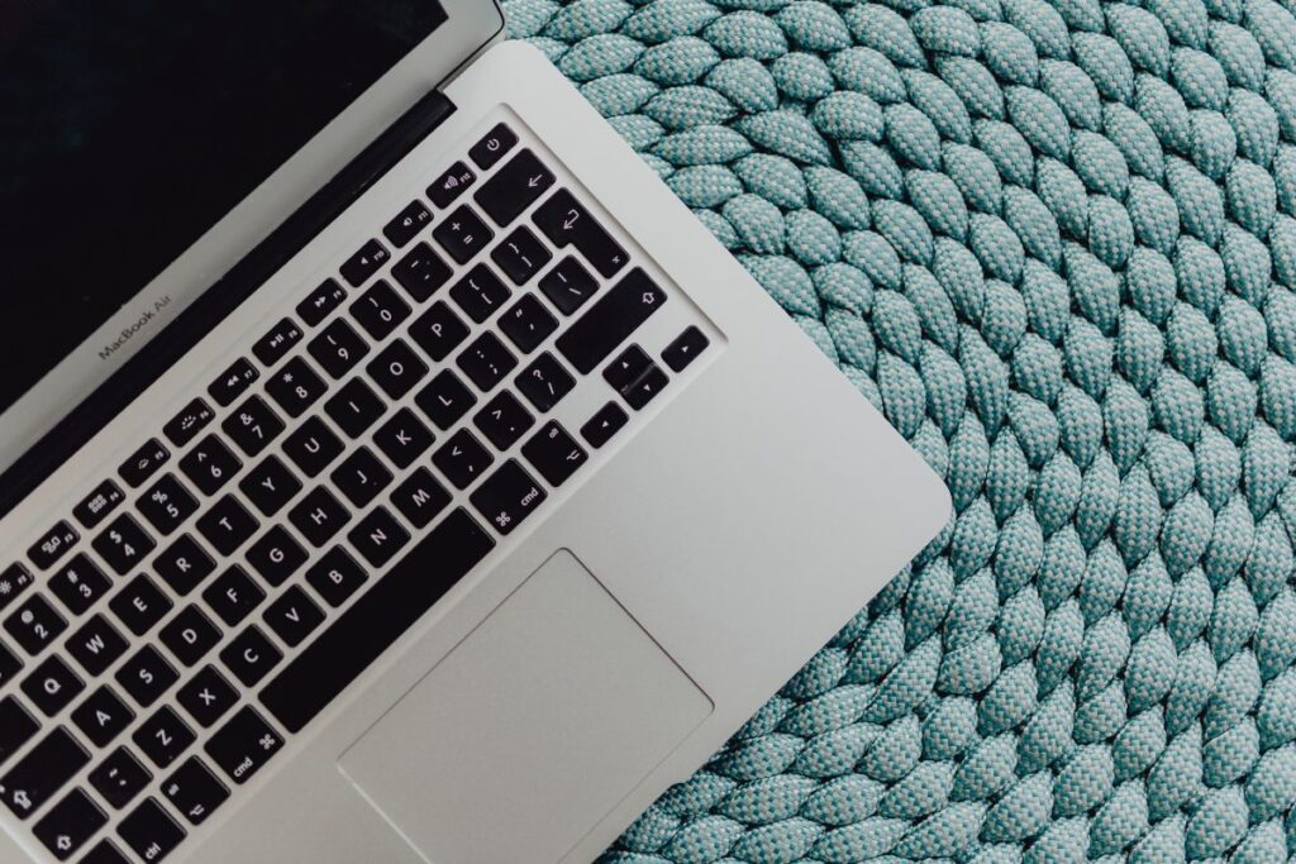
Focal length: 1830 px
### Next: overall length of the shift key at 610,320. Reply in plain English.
3.7 cm, roughly.

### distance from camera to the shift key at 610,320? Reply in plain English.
Close to 59.2 cm.

